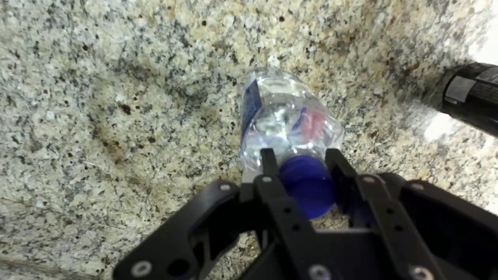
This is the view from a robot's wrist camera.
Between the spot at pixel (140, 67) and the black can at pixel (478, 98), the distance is 32.8 centimeters.
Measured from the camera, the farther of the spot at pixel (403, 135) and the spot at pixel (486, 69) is the spot at pixel (403, 135).
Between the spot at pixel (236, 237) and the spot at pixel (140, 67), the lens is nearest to the spot at pixel (236, 237).
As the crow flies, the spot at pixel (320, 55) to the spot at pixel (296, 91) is 10.8 centimeters.
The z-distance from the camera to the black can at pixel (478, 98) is 27.1 centimeters.
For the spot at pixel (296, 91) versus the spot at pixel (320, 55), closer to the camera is the spot at pixel (296, 91).
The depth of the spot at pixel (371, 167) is 35.7 centimeters.
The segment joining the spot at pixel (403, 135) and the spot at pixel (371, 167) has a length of 5.3 centimeters.
